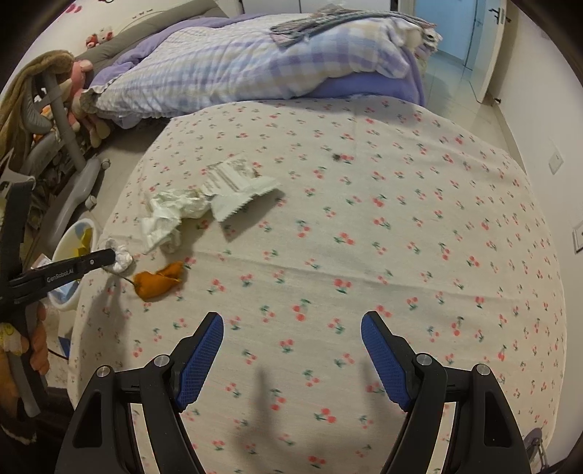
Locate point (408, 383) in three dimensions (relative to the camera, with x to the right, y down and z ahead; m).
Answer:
(0.040, 0.044, 0.062)

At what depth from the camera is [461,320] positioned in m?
0.164

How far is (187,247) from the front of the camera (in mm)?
221

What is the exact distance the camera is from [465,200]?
218 millimetres

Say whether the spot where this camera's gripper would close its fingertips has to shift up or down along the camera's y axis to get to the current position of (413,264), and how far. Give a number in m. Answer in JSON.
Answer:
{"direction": "up", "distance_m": 0.030}

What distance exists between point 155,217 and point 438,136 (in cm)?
38.8

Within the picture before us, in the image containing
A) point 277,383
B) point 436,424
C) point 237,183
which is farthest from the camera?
point 237,183

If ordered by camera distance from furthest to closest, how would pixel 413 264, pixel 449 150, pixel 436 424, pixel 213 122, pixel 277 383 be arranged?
pixel 213 122, pixel 449 150, pixel 413 264, pixel 277 383, pixel 436 424

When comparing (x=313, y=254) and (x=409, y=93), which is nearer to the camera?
(x=313, y=254)

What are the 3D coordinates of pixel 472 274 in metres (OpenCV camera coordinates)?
(0.188, 0.019, 0.181)

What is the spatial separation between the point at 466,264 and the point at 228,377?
25.6cm

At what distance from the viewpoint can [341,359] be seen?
0.535 feet

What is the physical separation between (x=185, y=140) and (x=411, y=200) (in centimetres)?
35.3

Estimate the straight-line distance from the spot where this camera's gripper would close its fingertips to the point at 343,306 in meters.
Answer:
0.066

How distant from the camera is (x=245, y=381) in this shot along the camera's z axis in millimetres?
162

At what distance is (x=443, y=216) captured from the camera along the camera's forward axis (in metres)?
0.211

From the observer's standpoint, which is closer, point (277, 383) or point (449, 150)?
point (277, 383)

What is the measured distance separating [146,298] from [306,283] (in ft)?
0.546

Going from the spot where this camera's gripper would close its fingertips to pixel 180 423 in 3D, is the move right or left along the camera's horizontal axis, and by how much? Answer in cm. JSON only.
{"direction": "left", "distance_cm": 3.5}

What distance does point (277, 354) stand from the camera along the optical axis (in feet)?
0.559

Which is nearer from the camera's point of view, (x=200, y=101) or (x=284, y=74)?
(x=284, y=74)

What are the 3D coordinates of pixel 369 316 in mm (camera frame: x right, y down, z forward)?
(38, 30, 105)

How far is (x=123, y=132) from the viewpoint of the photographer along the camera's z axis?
105.0 cm

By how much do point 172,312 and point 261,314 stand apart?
9.1 cm

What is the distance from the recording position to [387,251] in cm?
19.9

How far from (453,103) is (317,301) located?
1.689 metres

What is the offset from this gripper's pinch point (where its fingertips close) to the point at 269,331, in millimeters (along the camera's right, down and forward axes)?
(-21, 25, 49)
